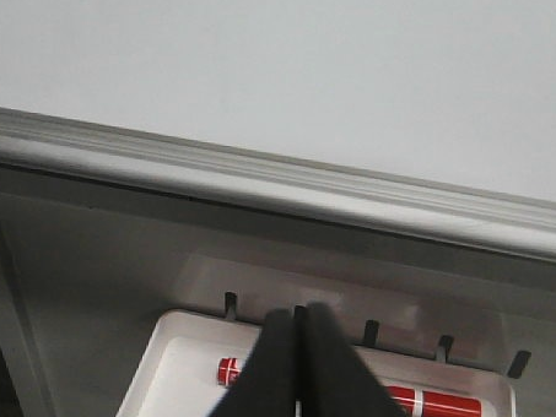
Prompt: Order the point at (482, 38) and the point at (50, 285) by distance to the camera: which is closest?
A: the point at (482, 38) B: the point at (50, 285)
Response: A

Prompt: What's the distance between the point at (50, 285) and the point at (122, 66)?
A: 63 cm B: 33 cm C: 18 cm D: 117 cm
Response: C

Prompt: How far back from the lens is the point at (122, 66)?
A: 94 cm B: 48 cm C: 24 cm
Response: C

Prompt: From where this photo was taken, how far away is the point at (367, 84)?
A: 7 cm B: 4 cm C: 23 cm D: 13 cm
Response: C

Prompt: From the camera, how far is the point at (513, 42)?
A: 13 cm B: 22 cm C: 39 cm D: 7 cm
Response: B

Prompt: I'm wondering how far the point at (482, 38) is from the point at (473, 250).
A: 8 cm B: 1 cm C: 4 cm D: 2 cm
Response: A

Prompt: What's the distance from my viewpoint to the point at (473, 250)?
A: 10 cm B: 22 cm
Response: B

